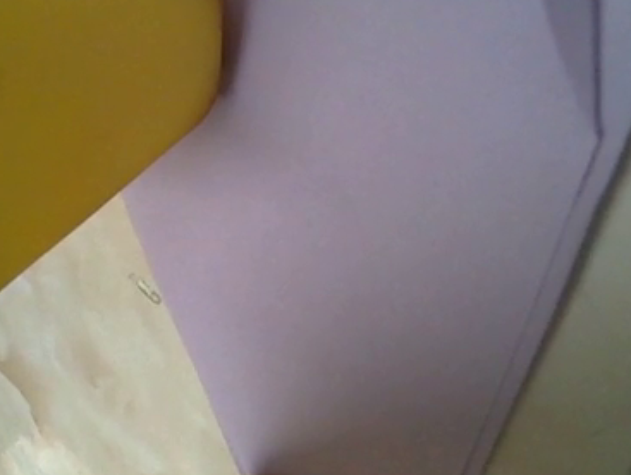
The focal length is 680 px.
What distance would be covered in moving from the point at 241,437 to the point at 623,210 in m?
0.058

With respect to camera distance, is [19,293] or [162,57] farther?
[19,293]

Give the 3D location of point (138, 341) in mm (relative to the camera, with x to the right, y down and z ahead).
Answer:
(-27, 16, 102)

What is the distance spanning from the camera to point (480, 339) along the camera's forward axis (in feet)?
0.221

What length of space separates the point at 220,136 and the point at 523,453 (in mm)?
48

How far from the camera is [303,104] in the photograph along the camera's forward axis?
0.241ft

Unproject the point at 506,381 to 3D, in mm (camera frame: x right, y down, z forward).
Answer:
(18, 14, 67)

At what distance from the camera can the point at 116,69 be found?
0.204 ft

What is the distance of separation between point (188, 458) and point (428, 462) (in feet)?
0.141

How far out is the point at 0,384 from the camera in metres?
0.136

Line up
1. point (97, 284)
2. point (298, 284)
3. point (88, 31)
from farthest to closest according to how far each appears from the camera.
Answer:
point (97, 284)
point (298, 284)
point (88, 31)

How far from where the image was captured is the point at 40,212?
63 millimetres

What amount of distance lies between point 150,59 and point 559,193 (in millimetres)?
40

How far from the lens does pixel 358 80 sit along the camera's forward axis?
0.069 m

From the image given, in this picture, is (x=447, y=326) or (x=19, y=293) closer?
(x=447, y=326)

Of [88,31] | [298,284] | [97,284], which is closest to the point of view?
[88,31]

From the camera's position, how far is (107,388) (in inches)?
4.37

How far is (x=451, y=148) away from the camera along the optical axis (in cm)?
6.5

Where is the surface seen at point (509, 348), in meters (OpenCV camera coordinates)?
(0.018, 0.011, 0.066)

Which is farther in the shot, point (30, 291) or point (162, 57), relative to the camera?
point (30, 291)

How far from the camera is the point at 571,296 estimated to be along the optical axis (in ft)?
0.201

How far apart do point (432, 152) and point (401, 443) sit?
0.108 ft

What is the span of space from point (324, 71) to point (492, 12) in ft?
0.060
